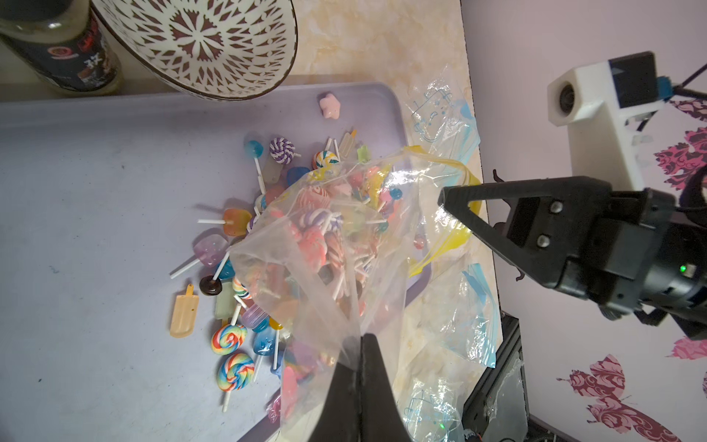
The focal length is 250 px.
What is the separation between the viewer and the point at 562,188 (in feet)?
0.467

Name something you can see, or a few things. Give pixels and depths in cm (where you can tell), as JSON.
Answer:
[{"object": "ziploc bag", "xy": [324, 267]}, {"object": "lilac tray", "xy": [95, 192], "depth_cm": 15.5}]

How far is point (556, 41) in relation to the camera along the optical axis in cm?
44.3

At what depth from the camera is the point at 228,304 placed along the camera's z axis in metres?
0.201

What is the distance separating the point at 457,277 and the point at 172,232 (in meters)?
0.401

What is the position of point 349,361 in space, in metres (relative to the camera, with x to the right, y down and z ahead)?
(-0.002, 0.044, 0.078)

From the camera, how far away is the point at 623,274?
134 millimetres

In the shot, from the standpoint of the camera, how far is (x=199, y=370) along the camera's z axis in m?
0.190

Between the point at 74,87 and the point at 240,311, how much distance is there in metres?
0.172

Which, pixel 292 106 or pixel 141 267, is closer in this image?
pixel 141 267

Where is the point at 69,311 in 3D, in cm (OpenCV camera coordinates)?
(-17.1, 5.5, 14.7)

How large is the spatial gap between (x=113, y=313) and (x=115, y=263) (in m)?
0.030

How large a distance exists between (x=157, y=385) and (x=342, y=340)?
17.9cm

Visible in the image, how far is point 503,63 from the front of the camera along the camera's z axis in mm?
506

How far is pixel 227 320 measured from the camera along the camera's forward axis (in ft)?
0.658

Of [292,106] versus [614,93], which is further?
[292,106]

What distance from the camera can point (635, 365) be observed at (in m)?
0.474

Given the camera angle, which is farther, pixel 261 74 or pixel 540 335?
pixel 540 335
